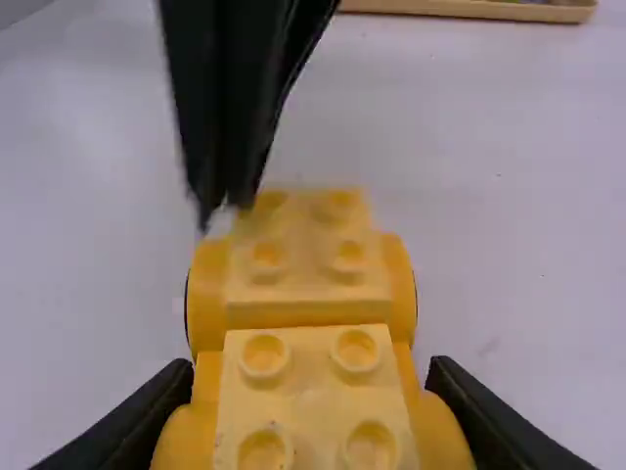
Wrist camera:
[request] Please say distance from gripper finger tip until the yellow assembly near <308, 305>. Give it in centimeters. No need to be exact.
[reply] Approximately 3 centimeters.
